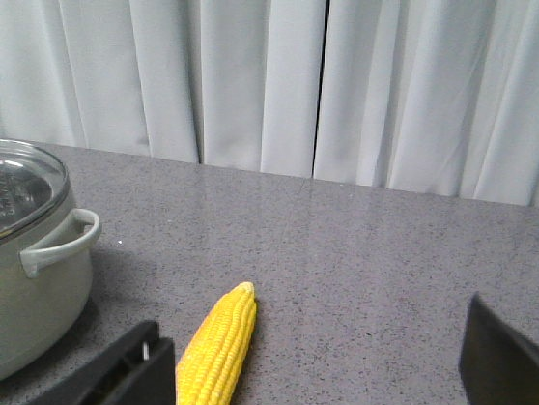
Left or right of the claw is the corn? Left
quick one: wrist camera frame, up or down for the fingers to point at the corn Down
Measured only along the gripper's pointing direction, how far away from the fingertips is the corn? 214 millimetres
